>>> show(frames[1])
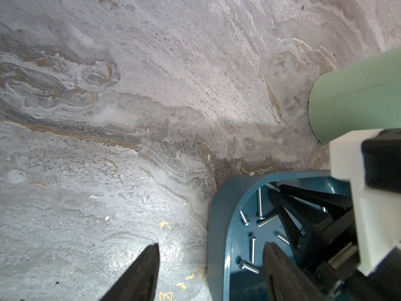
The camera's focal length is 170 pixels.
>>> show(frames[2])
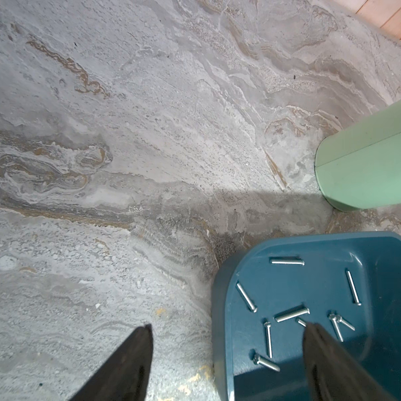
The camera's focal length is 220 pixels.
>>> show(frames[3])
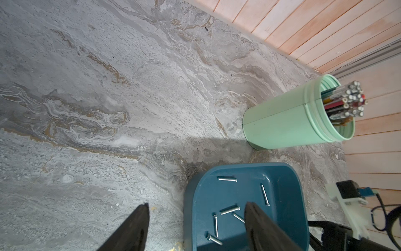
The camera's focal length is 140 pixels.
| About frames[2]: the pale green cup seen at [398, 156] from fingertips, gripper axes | Right: 6in; up: 1in; forward: 5in |
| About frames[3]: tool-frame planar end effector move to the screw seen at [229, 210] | Right: 2in; down: 6in |
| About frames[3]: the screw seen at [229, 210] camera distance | 11in |
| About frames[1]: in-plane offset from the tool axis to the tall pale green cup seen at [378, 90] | Right: 7in; up: 3in |
